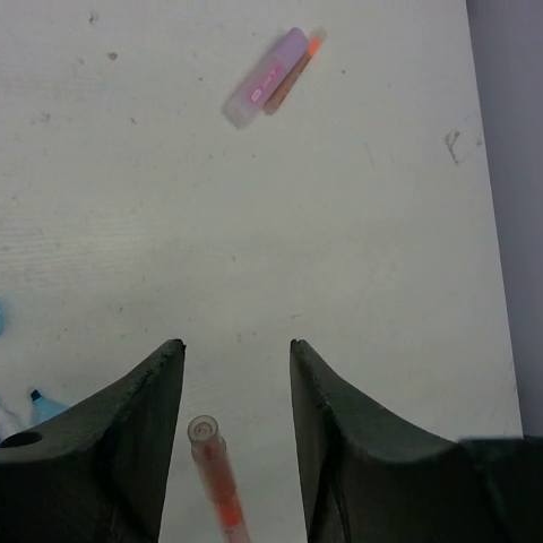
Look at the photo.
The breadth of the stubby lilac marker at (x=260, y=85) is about 23mm.
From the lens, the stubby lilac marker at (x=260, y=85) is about 374mm away.
